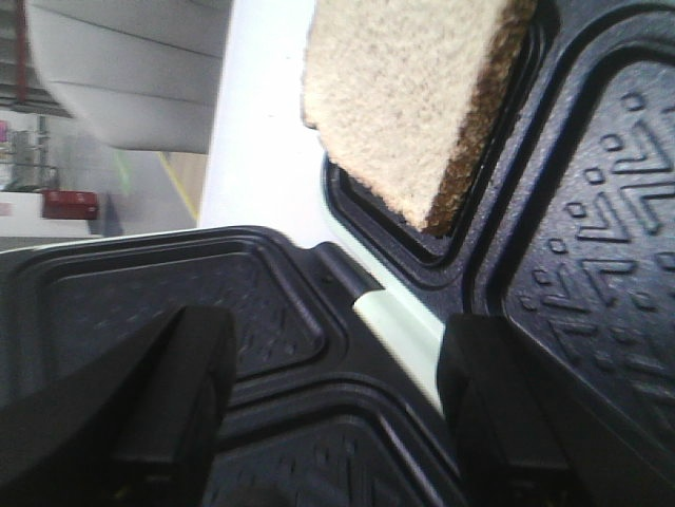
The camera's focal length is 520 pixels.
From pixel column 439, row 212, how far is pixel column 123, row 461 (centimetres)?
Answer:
17.1 cm
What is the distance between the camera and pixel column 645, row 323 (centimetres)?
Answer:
16.2 cm
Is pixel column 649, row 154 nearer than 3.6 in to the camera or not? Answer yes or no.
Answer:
no
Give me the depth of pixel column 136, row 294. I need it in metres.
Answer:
0.252 m
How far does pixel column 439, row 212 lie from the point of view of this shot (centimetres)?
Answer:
22.2 cm
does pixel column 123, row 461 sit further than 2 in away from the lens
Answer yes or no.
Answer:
yes
